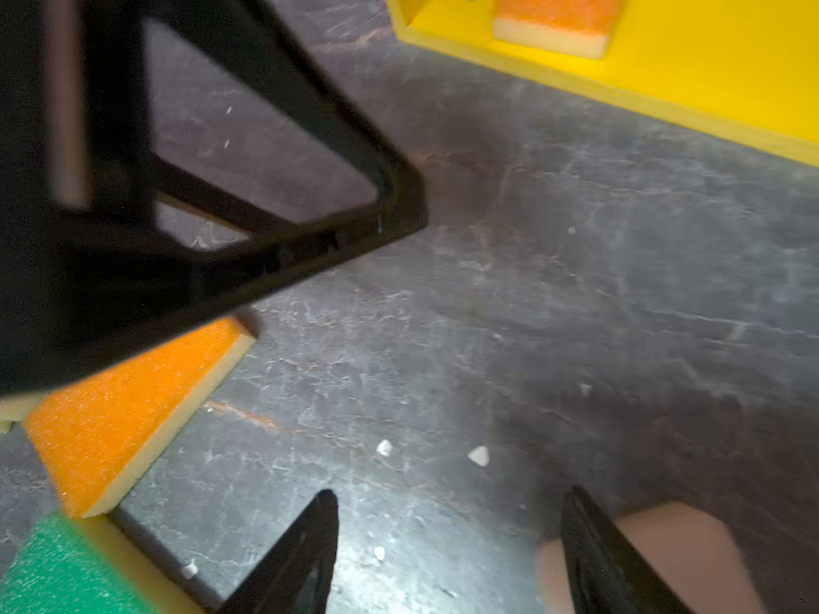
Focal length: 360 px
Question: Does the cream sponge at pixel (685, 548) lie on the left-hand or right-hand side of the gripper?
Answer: right

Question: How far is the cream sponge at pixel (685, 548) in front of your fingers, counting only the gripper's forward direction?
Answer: 1.6 cm

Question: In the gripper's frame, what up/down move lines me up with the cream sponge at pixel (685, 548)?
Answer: down: 4.4 cm

